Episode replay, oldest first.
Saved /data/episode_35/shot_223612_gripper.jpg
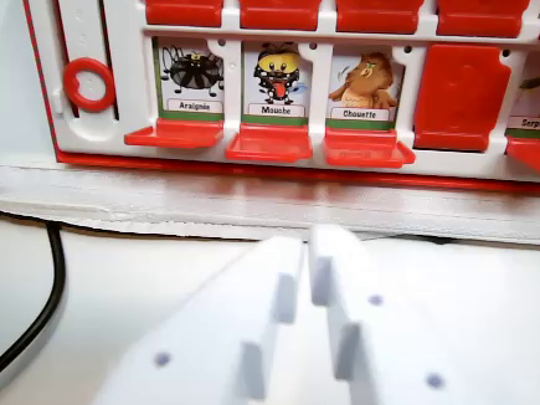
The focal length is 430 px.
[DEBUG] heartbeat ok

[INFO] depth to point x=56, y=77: 6.2in
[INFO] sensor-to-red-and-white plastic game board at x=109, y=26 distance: 5.8in
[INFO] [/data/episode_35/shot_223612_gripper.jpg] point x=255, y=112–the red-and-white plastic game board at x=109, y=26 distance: 2.3in
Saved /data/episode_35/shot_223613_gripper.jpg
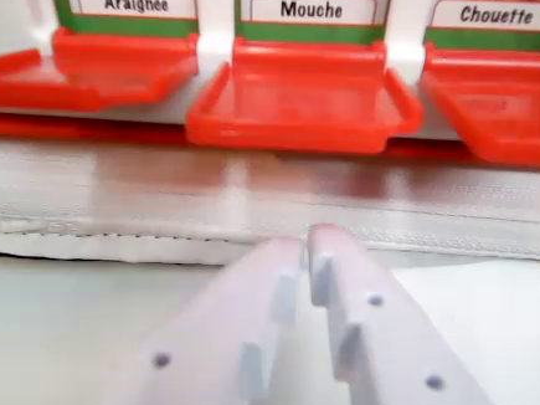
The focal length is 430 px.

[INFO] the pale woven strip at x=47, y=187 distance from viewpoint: 3.7in
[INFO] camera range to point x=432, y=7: 3.0in
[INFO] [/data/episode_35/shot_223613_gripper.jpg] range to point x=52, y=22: 3.0in
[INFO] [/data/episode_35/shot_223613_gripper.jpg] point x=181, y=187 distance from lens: 3.6in
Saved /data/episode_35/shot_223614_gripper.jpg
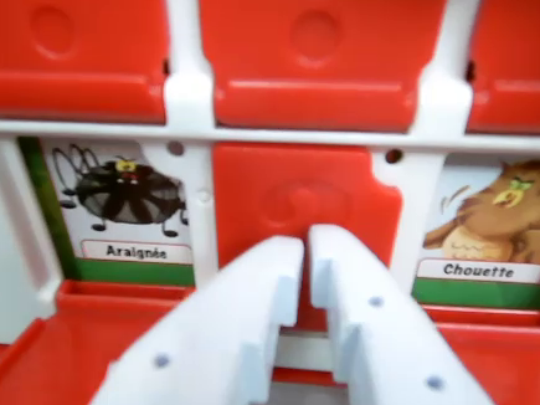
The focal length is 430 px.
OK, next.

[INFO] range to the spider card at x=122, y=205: 3.0in
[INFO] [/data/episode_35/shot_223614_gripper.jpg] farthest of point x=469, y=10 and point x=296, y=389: point x=296, y=389
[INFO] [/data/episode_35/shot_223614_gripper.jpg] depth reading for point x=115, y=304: 3.1in
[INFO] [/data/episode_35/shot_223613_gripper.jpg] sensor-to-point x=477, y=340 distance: 3.9in
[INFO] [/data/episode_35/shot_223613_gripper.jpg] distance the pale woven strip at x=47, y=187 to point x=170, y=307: 1.5in
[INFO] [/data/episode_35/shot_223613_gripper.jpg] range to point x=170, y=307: 4.0in
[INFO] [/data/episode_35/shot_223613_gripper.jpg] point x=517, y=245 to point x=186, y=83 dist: 2.9in
